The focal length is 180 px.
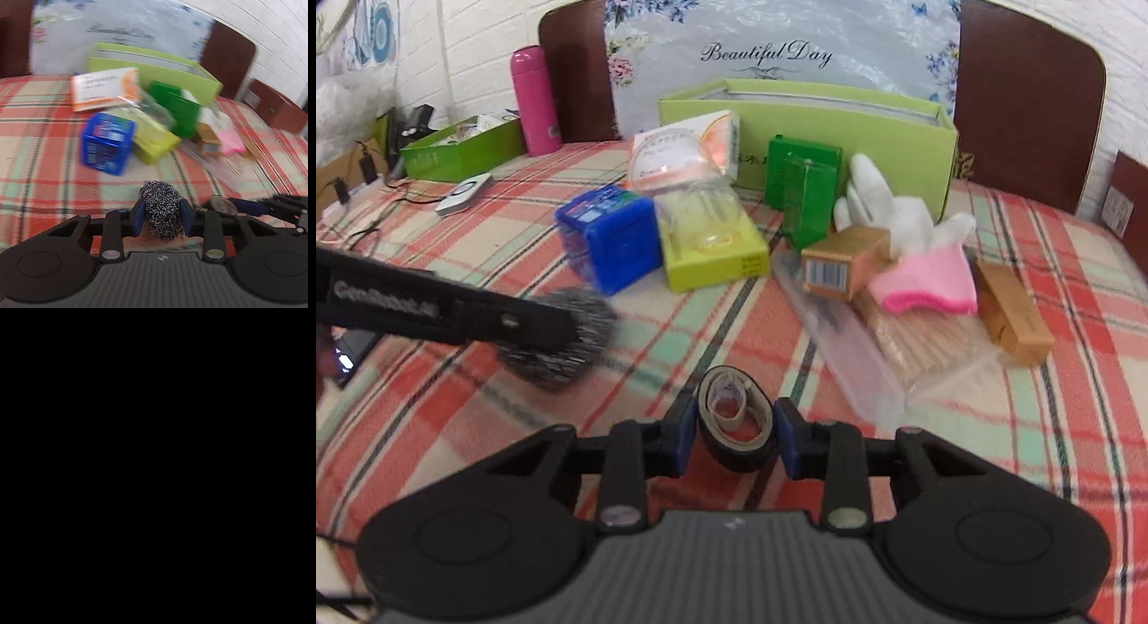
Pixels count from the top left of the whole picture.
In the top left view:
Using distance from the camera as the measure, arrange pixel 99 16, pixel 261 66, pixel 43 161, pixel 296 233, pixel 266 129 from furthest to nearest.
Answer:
pixel 261 66
pixel 266 129
pixel 99 16
pixel 43 161
pixel 296 233

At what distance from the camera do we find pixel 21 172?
0.17 m

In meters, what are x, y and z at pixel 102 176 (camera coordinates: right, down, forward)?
(-0.063, 0.027, 0.209)

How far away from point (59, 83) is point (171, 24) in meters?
0.32

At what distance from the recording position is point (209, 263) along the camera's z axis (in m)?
0.05

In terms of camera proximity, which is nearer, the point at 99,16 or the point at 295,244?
the point at 295,244

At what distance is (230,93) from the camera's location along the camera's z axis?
0.57 metres

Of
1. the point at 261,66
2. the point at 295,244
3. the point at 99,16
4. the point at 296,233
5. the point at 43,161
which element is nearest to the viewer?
the point at 295,244

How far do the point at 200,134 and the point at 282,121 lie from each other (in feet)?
1.48

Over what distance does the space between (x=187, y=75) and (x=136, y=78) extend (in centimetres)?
10.6

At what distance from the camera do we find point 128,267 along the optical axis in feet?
0.17

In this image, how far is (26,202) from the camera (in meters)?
0.15

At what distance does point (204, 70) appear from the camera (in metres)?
0.41

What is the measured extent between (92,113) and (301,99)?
1.03m

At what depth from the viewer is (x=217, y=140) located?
258 millimetres

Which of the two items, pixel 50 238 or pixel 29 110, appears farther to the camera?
pixel 29 110

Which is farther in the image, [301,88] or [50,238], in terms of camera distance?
[301,88]

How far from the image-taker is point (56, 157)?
0.21m

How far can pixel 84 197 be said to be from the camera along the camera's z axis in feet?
0.59

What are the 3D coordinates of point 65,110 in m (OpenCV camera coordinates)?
(-0.158, -0.078, 0.278)

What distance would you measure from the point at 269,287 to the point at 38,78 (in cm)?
51.4

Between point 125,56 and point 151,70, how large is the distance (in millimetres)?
160

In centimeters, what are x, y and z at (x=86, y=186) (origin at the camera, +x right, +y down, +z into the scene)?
(-7.9, 3.8, 19.2)
